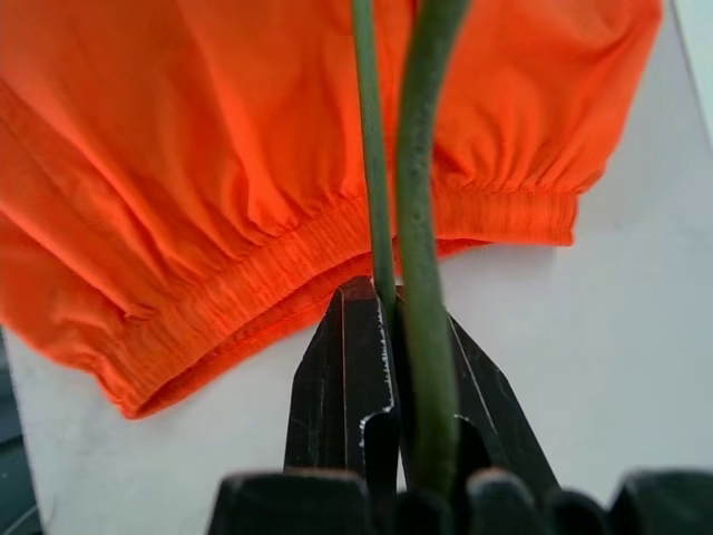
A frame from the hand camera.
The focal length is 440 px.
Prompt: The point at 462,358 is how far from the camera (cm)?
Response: about 6.9 centimeters

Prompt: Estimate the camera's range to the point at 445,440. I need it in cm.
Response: about 6.2 centimeters

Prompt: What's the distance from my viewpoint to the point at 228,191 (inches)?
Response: about 6.5 inches

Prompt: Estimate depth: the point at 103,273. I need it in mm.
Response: about 159 millimeters

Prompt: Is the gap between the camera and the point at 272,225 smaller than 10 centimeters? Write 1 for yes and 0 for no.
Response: 0

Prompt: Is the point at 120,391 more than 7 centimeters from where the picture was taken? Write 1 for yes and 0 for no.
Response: 1

